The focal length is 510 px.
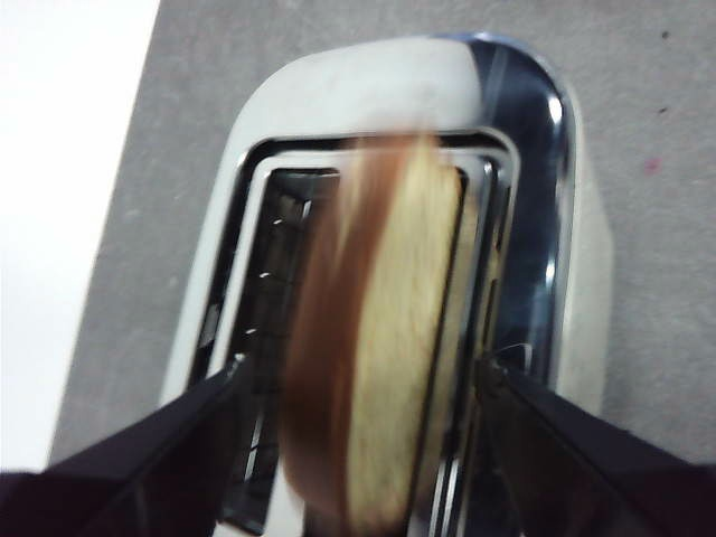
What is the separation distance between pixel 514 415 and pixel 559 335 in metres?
0.058

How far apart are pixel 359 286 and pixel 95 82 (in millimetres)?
540

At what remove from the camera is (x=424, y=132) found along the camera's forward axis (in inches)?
7.31

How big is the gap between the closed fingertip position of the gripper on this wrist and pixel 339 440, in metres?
0.022

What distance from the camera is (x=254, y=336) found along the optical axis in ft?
0.737

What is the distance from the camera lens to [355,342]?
0.460 ft

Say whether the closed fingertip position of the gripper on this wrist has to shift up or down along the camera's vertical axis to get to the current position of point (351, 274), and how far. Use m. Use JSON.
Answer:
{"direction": "up", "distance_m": 0.025}

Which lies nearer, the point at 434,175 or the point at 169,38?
the point at 434,175

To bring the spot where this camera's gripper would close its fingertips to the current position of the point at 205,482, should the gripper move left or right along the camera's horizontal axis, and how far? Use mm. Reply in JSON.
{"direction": "left", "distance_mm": 32}

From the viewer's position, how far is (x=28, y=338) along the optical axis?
514 mm

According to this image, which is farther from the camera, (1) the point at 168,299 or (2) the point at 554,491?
(1) the point at 168,299

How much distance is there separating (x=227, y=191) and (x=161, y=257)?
316 mm

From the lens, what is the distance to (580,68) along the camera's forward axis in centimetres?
34.6

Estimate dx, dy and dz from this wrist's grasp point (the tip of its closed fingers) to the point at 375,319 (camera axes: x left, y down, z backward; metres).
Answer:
(-0.003, -0.013, -0.011)

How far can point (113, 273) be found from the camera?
548 millimetres

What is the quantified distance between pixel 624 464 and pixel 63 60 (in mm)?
608

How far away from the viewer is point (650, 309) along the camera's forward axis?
0.971 feet

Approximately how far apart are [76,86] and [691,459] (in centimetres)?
61.5

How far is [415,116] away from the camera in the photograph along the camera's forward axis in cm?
18.9

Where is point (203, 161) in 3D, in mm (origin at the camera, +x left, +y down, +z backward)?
(164, -108, -512)

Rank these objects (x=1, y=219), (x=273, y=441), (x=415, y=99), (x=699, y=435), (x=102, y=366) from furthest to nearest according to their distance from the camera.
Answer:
1. (x=102, y=366)
2. (x=1, y=219)
3. (x=699, y=435)
4. (x=273, y=441)
5. (x=415, y=99)

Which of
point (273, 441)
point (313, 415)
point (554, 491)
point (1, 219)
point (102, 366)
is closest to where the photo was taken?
point (554, 491)

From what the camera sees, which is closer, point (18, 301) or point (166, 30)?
point (18, 301)

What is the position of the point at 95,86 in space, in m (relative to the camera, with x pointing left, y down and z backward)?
(0.291, -0.196, -0.549)

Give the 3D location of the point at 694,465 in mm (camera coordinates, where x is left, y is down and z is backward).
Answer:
(-41, 25, -64)

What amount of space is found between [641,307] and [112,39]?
580 millimetres

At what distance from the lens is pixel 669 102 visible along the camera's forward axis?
314mm
